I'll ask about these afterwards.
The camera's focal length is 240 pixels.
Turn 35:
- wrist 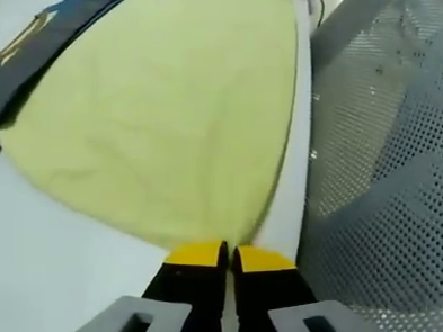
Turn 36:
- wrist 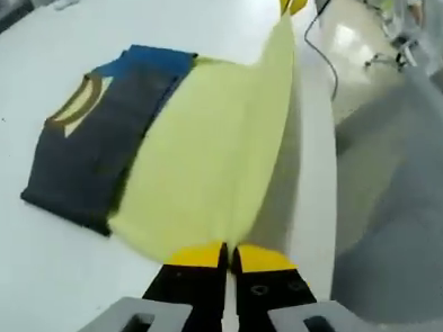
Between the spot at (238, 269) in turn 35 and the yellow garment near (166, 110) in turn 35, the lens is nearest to the spot at (238, 269) in turn 35.
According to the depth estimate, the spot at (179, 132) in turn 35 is 16.5 cm from the camera.
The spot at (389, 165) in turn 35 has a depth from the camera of 11.2 cm.
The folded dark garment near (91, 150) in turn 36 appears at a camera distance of 29.7 cm.
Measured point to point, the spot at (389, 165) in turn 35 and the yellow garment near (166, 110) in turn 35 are 15.6 cm apart.
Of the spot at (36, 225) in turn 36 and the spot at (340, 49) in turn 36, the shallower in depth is the spot at (36, 225) in turn 36.
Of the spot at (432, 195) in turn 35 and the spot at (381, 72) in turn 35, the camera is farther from the spot at (381, 72) in turn 35.
